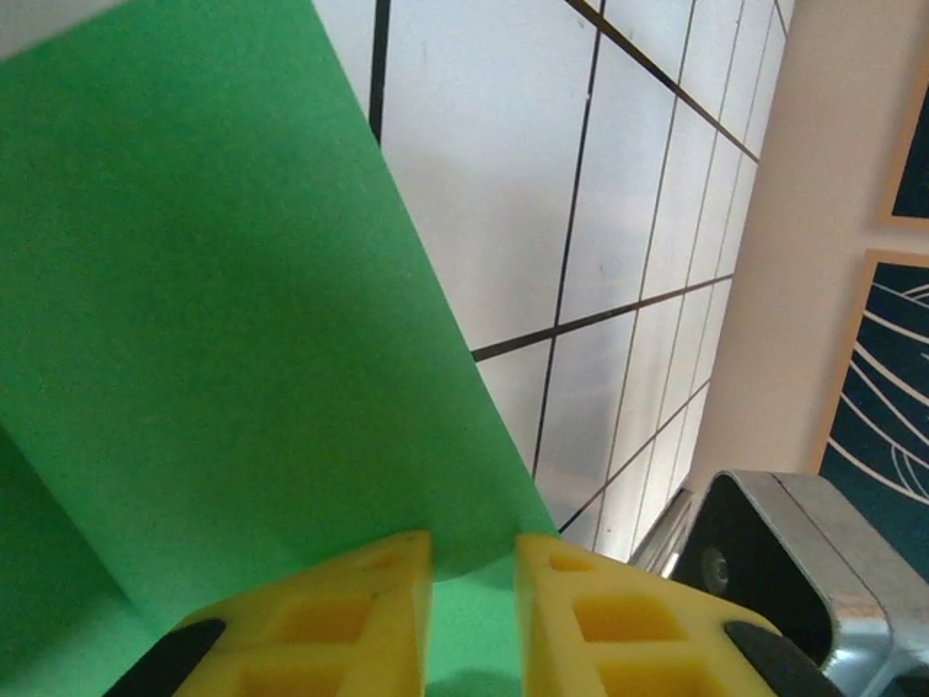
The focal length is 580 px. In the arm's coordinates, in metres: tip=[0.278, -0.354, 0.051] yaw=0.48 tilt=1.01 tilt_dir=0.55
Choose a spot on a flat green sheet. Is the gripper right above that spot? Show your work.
Flat green sheet: pixel (219, 291)
Spot straight below the gripper: (470, 561)
Error right in the picture: about -0.018 m
Error up in the picture: about 0.047 m
Picture right, in the arm's axes = (cos(yaw), sin(yaw)) = (cos(0.48), sin(0.48)) = (0.887, 0.462)
Picture up, in the arm's axes = (-sin(yaw), cos(yaw)) = (-0.462, 0.887)
Move = error right * picture right + error up * picture up = -0.018 * (0.887, 0.462) + 0.047 * (-0.462, 0.887) = (-0.038, 0.033) m
Target = tip + move = (0.278, -0.354) + (-0.038, 0.033) = (0.240, -0.321) m
Distance to move = sqrt((-0.038)^2 + 0.033^2) = 0.050 m
Lined up (within 0.02 m)? 0.050 >= 0.02, so no
